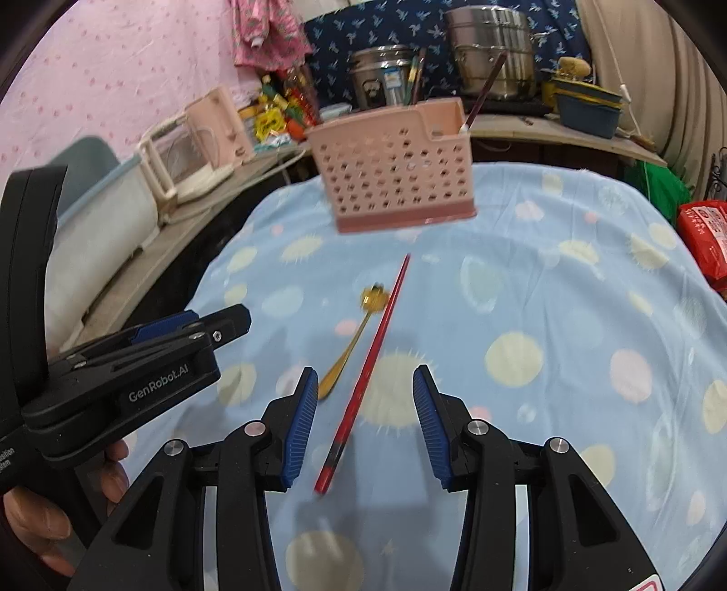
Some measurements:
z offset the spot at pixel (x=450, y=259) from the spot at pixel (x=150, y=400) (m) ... 0.207
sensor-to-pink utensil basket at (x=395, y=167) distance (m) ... 0.295
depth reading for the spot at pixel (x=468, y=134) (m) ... 0.258
